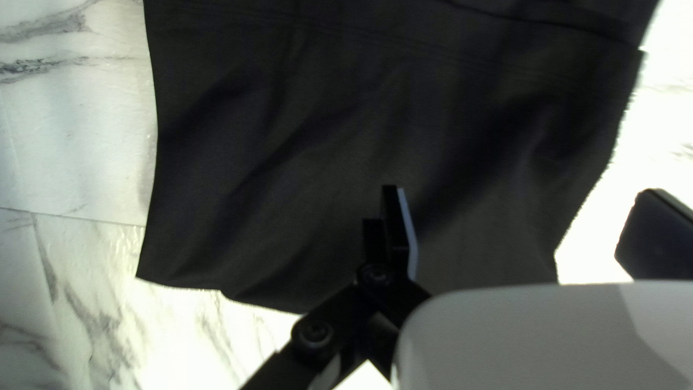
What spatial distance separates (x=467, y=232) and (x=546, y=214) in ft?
0.147

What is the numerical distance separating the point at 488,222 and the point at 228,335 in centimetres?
20.4

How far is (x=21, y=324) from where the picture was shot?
0.324m

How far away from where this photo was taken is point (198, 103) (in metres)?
0.224

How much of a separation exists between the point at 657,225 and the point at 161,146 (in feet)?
0.791

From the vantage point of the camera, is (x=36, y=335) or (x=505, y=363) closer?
(x=505, y=363)

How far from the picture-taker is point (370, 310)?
103 millimetres

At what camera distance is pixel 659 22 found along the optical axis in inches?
7.47

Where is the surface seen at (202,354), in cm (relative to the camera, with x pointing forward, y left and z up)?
(30.6, 11.4, -11.5)

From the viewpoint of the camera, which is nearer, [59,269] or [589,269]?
[589,269]

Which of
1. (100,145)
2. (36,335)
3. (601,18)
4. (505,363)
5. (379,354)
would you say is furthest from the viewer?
(36,335)

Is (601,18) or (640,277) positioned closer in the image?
(640,277)

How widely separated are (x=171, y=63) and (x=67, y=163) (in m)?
0.114

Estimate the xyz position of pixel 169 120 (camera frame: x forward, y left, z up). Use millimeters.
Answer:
(232, 105, 50)

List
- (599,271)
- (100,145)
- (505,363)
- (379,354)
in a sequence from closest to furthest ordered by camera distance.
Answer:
(505,363), (379,354), (599,271), (100,145)

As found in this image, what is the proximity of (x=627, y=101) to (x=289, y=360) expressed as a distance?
20.7 cm

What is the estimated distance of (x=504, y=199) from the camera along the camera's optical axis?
21.2 centimetres

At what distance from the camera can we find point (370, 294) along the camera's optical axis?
10.2 centimetres

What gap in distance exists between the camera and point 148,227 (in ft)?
0.788

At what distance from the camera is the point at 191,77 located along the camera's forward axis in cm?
22.0

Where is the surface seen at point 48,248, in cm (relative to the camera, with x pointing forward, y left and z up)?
(29.3, 22.3, -3.2)

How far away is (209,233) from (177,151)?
52 millimetres

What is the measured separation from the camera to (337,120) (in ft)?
0.707
